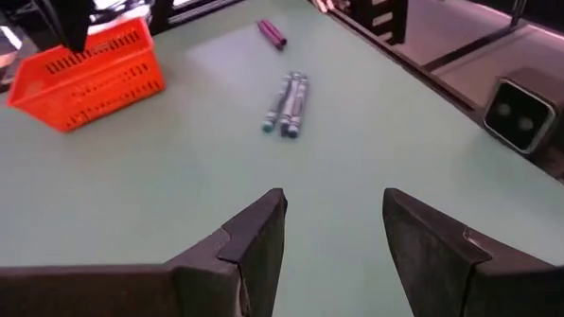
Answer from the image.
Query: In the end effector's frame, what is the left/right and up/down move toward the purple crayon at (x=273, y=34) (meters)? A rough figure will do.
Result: 0.06 m to the left, 0.06 m up.
